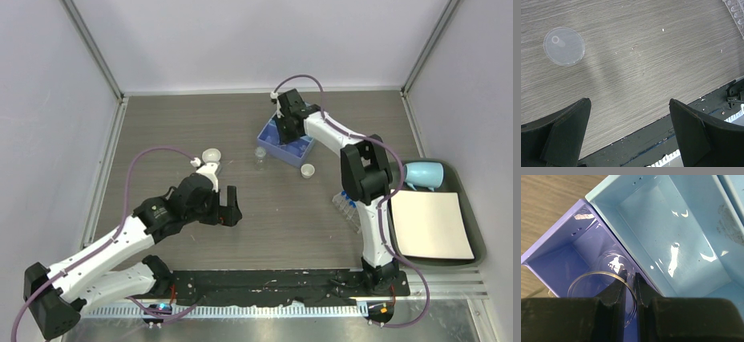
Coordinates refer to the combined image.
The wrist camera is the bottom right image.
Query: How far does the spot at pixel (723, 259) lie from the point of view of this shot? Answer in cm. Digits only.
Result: 15.9
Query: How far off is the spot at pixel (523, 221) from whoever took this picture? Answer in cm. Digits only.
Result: 17.0
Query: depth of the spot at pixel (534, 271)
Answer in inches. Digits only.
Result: 4.4
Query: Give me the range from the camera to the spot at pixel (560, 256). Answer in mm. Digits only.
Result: 143
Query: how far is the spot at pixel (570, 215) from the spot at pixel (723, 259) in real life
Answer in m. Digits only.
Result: 0.166
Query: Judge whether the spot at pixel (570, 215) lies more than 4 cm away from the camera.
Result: Yes
